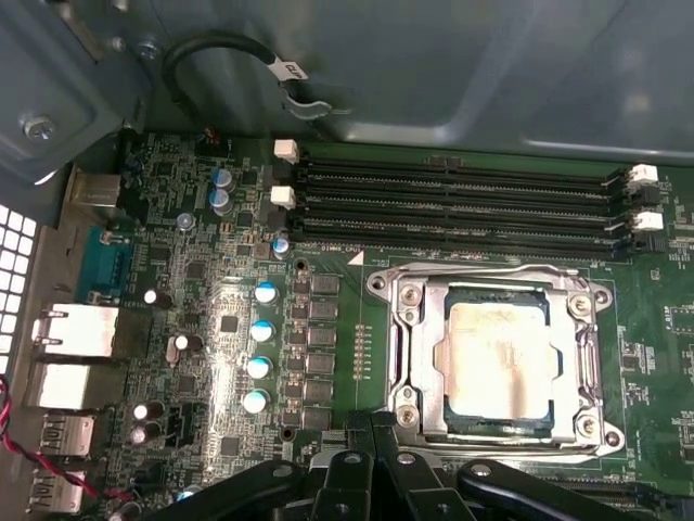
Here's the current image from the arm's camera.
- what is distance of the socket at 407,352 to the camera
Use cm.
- 16.9 centimeters
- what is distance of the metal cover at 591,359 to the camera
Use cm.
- 16.9 centimeters
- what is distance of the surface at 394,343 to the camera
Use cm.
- 17.0 centimeters
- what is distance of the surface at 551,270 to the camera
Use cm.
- 18.1 centimeters
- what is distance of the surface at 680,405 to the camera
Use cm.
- 17.2 centimeters
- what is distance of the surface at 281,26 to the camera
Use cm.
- 13.4 centimeters
